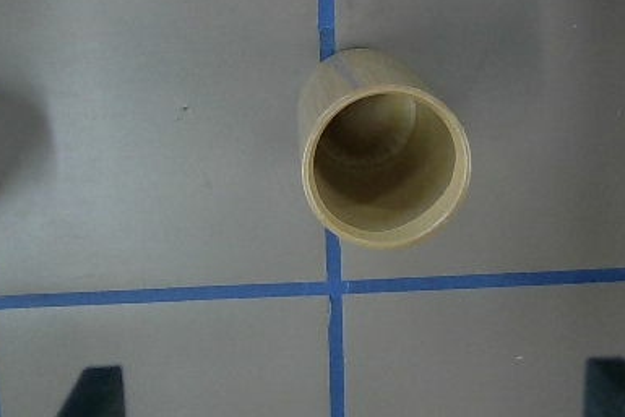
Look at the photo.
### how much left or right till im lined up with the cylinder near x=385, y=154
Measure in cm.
right 4.6 cm

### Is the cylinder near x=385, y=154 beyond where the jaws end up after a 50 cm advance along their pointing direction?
nope

